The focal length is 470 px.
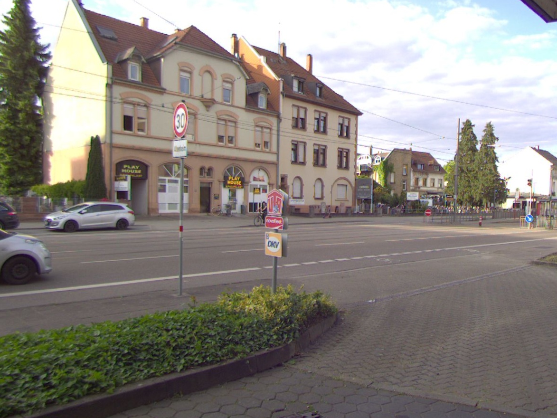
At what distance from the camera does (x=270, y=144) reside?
44.6 metres

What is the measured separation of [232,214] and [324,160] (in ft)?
49.3

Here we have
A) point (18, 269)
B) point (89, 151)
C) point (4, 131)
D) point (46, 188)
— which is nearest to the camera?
point (18, 269)

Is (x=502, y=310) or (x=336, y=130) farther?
(x=336, y=130)

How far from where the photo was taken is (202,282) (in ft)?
31.5

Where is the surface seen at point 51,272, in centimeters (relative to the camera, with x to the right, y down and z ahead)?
(-500, 138, 1109)

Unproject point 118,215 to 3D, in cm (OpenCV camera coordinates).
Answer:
(-871, 37, 2716)

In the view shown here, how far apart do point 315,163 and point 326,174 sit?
6.78 ft

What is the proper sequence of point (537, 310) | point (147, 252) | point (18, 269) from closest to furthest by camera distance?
point (537, 310) → point (18, 269) → point (147, 252)

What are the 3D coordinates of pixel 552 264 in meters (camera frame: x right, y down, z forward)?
(7.45, 1.44, 11.90)

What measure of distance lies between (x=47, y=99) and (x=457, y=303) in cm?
4204

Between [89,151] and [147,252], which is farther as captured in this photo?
[89,151]

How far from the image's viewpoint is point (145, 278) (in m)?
10.6

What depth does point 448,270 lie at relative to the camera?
11.5 metres

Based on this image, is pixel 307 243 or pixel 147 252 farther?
pixel 307 243

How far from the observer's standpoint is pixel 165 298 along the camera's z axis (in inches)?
321

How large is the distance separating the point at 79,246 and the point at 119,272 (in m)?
5.34

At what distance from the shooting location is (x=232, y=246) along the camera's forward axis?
53.3 ft

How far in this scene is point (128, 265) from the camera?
12.1m

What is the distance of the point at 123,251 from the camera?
14.7m

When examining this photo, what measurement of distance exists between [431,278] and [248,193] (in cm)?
3342

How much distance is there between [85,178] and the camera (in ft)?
110

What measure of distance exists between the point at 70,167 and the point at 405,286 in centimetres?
3476
